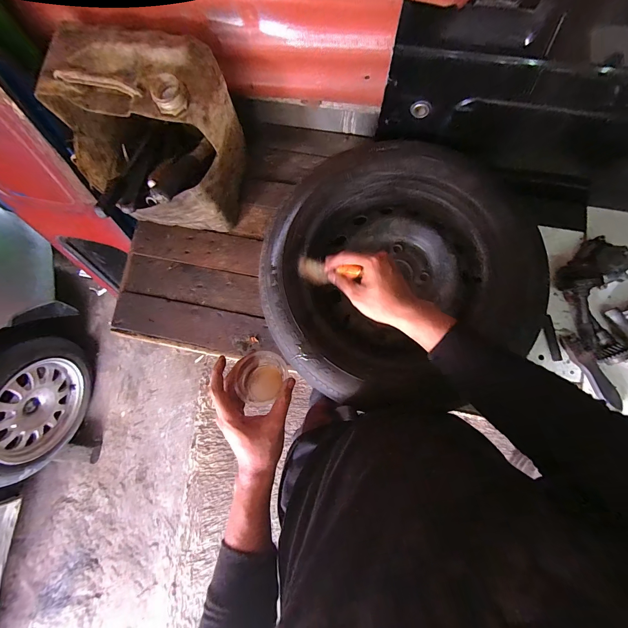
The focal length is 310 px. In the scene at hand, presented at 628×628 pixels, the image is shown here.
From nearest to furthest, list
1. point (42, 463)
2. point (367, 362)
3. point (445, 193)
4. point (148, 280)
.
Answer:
point (367, 362)
point (445, 193)
point (148, 280)
point (42, 463)

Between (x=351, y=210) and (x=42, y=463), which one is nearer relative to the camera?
(x=351, y=210)

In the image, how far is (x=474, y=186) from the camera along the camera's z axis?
591 millimetres

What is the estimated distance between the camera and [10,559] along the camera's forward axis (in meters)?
1.283

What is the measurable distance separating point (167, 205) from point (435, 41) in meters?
0.528

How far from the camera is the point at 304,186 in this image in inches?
23.73

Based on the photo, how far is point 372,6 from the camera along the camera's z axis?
503 millimetres

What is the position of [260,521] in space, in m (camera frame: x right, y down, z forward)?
(-0.065, 0.251, 0.372)

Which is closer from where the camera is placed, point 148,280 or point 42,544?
point 148,280

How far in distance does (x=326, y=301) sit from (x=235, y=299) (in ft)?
0.902

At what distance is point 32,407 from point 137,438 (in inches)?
16.64

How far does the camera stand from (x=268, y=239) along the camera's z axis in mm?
600

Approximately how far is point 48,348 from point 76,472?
24.42 inches

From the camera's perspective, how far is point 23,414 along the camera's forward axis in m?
1.144

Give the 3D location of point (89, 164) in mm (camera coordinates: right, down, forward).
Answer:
(-457, -304, 625)

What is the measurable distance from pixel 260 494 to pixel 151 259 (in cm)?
64.0

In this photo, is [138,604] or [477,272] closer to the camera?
[477,272]

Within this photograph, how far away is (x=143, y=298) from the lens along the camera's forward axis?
29.87 inches

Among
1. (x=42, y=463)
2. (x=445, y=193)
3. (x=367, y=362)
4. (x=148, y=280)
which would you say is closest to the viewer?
(x=367, y=362)

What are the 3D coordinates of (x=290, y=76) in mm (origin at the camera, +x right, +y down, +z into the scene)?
(-47, -475, 615)

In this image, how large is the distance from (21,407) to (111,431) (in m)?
0.402

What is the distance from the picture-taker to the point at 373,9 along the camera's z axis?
1.659 ft

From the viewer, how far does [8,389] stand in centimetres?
107.5
